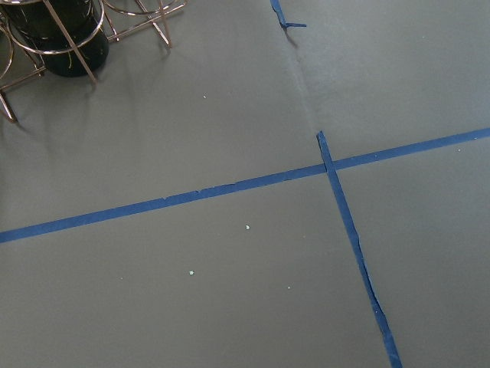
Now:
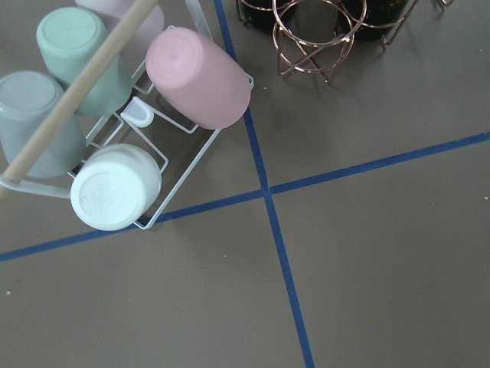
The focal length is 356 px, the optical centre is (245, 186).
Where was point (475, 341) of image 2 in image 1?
out of view
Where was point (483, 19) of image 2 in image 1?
[212, 64]
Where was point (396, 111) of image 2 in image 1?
[97, 159]
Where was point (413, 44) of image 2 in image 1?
[128, 85]
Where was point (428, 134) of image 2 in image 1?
[132, 188]
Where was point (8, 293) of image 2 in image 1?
out of view
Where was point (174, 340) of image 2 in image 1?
out of view
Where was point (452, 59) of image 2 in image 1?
[173, 103]
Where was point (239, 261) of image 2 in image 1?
out of view
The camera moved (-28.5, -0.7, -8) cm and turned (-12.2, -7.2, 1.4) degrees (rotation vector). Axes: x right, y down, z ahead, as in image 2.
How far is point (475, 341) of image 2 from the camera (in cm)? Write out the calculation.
In image 1: out of view, so can't triangulate
Estimated depth ≈ 40.9 cm
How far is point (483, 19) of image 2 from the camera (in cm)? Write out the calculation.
In image 1: (212, 64)
Lens distortion: small
Corrected for the turn = (212, 64) rotated by (12.2, 7.2, -1.4) degrees = (252, -28)
Disparity in x = 252 - 483 = -231 px
Pixels from centre = 252 - 245 = 7 px
Depth = (focal length × move right - pixels from centre × move ahead) / disparity = (356 × (-28.5) - 7 × (-8)) / (-231) = (-10146 - (-56)) / (-231) = -10090 / (-231) = 43.7 cm
